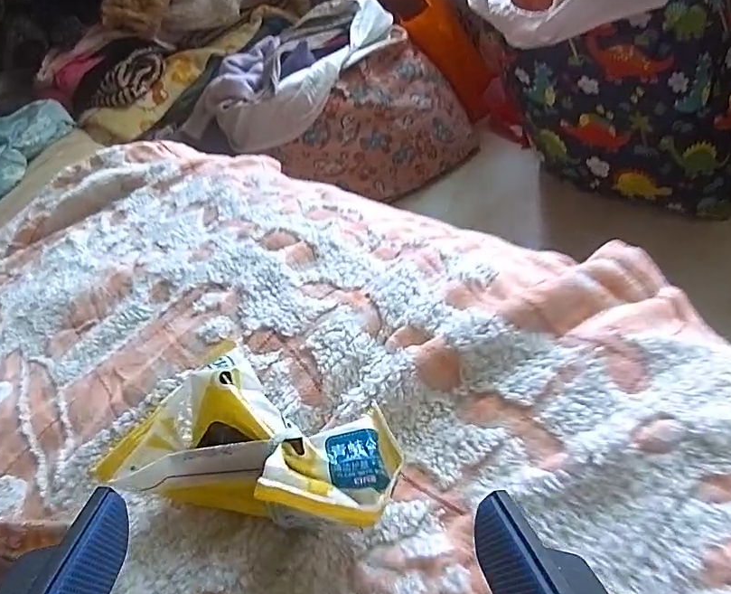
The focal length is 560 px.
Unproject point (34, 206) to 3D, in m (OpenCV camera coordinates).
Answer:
(-0.400, -0.121, 0.589)

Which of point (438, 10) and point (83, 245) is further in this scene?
point (438, 10)

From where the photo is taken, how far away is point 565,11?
766mm

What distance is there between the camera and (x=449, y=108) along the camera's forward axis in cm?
133.0

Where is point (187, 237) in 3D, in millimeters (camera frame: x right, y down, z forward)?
(-119, -42, 361)

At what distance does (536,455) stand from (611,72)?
86.1 centimetres

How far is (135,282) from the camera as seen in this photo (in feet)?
1.094

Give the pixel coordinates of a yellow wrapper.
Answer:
[252,451]

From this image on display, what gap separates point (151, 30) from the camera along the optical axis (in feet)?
4.483

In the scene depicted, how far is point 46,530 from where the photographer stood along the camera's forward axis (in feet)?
0.629

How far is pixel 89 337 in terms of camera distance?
0.308m

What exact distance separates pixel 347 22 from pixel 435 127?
0.334 m

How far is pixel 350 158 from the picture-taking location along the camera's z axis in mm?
1223

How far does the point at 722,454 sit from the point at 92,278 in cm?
39.4

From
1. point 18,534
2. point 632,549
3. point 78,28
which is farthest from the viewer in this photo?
point 78,28

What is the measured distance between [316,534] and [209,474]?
4.4 centimetres

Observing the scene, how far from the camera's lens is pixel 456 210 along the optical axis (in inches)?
48.69

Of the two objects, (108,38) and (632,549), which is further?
(108,38)
